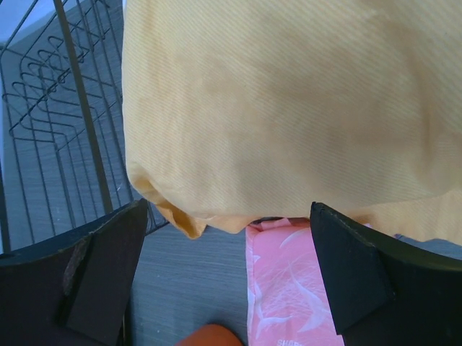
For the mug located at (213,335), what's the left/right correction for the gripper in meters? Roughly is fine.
Measured sideways from the fingers, the position of the mug located at (213,335) is 0.02 m left.
